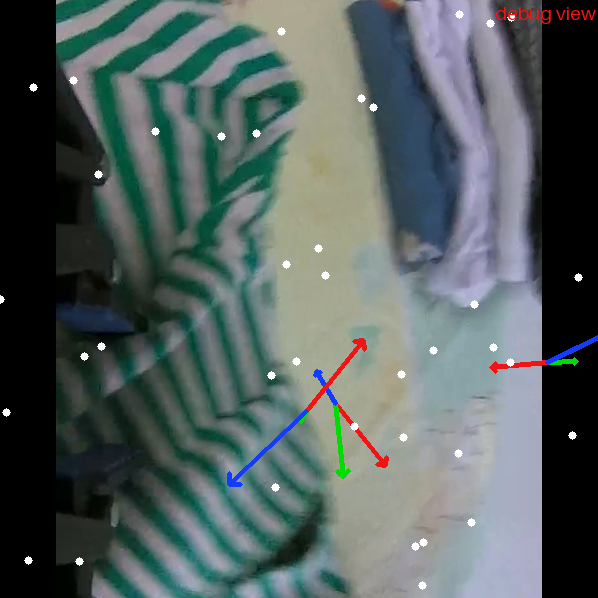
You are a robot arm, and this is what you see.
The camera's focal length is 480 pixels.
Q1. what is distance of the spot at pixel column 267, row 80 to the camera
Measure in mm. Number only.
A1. 207

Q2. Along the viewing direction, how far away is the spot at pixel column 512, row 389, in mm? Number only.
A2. 568

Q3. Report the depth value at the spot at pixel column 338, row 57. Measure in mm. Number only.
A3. 298

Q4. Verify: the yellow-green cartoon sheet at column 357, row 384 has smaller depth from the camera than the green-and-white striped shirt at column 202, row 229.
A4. no

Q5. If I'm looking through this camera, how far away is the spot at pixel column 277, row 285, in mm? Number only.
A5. 254

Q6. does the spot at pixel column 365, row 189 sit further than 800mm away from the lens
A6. no

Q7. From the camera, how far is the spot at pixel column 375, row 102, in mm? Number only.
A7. 318

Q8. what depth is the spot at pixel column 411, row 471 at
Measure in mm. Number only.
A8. 387

